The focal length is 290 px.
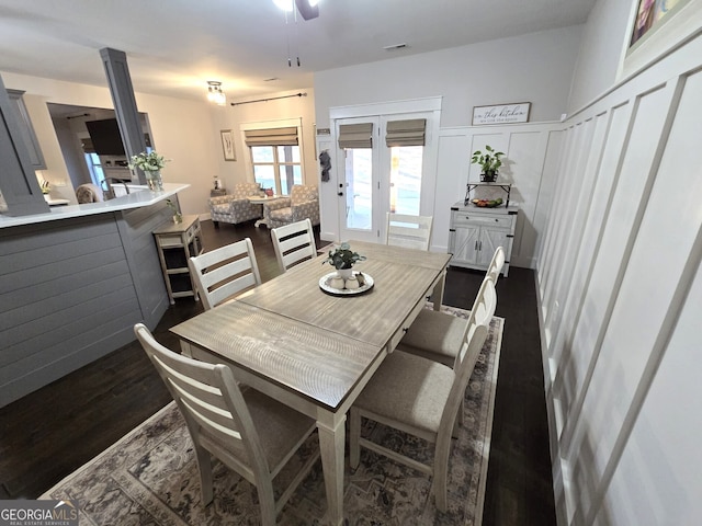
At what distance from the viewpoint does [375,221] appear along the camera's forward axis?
184 inches

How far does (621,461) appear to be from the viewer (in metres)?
0.85

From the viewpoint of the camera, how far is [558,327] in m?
1.96

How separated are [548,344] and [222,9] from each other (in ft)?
12.0

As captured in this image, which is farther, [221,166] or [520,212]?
[221,166]

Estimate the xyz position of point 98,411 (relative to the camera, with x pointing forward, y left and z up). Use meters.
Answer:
(1.81, 1.55, -0.91)

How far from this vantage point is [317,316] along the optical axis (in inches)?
54.9

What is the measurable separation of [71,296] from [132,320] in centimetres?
47

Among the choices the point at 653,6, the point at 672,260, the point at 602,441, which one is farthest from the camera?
the point at 653,6

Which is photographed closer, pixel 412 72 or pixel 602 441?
pixel 602 441

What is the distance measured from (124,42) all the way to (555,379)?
190 inches

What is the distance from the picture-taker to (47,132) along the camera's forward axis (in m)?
4.67

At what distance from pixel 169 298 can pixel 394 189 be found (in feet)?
10.5

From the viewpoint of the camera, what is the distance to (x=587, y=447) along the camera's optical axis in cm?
111

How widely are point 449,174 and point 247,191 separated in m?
4.58

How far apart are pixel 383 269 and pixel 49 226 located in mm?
2194

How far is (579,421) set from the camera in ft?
4.08

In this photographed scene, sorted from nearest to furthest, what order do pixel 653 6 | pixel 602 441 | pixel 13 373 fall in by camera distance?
pixel 602 441 < pixel 653 6 < pixel 13 373

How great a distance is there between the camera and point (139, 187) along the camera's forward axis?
3.68m

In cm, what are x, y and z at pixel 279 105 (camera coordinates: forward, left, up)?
(604, 147, 322)

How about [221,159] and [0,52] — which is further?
[221,159]

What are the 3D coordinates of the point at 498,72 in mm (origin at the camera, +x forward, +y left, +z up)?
(3357, -1680, 2167)

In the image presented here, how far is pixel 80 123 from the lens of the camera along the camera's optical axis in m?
7.16
